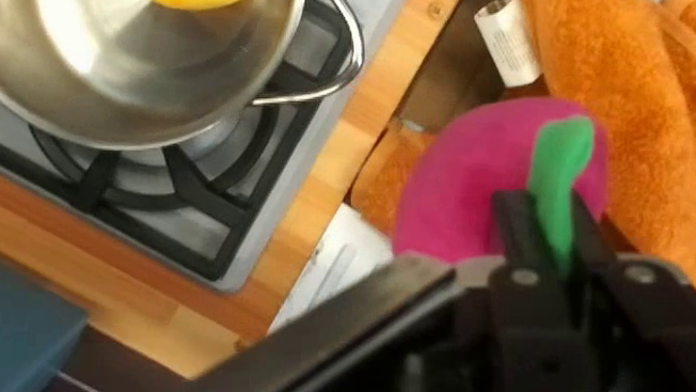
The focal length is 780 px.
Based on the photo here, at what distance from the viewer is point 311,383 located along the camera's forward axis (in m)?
0.097

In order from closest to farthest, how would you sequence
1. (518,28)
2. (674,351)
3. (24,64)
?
1. (674,351)
2. (24,64)
3. (518,28)

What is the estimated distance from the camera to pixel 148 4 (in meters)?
0.333

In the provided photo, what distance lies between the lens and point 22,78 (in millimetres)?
296

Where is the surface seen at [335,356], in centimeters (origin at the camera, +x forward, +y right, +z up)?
(10.1, -0.1, -2.0)

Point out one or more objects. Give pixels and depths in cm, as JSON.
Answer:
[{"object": "orange terry towel", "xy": [635, 90], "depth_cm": 32.0}]

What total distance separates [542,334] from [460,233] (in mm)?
72

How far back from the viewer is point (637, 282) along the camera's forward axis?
0.407 ft

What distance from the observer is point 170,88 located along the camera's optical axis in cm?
32.9

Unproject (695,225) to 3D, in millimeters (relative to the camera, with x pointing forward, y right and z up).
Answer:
(306, 140, -12)

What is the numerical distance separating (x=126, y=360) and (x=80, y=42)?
0.496ft

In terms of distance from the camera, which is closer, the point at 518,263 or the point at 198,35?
the point at 518,263

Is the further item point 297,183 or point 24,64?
point 297,183

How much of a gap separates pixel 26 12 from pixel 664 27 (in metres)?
0.275

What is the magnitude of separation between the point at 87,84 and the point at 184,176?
57 mm

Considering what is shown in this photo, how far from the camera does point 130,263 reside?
382 mm

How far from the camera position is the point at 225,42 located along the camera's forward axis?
1.084 ft

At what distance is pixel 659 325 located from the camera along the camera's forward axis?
0.108 m
